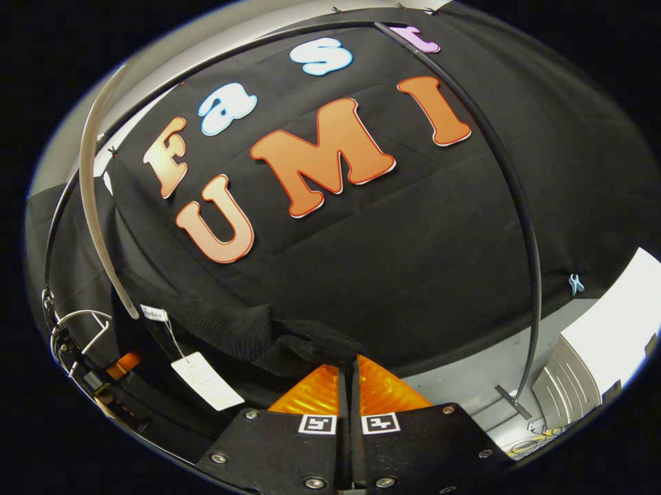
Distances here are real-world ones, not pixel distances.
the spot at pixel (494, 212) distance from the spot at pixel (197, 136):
118.7 cm
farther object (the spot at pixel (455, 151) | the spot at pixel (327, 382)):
the spot at pixel (455, 151)
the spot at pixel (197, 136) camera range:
63.4 cm
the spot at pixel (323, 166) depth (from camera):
63.5 cm
